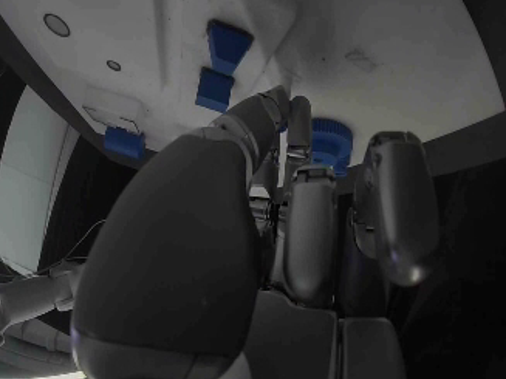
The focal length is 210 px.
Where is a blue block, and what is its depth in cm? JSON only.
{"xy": [214, 93], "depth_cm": 12.2}
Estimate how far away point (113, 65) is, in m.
0.139
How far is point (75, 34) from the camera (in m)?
0.109
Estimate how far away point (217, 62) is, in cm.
9.1
